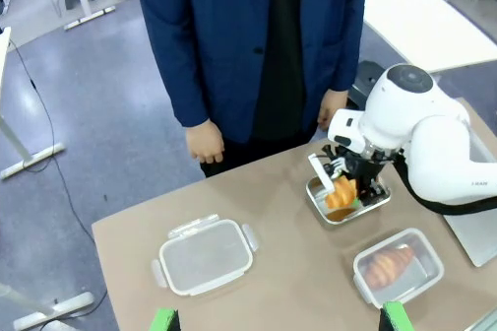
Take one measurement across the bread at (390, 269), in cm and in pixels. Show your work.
Real span ≈ 7.3 cm
Edges: (384, 250), (394, 281)
Span in pixels = sqrt((394 - 384)^2 + (281 - 250)^2) = 33 px
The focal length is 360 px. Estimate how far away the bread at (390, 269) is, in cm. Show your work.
Depth = focal length * real span / span in pixels = 360 * 7.3 / 33 = 79.6 cm
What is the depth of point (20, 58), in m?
2.282
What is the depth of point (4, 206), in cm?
170.4
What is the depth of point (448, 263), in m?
0.796
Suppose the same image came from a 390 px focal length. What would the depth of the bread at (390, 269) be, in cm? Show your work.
Depth = focal length * real span / span in pixels = 390 * 7.3 / 33 = 86.3 cm
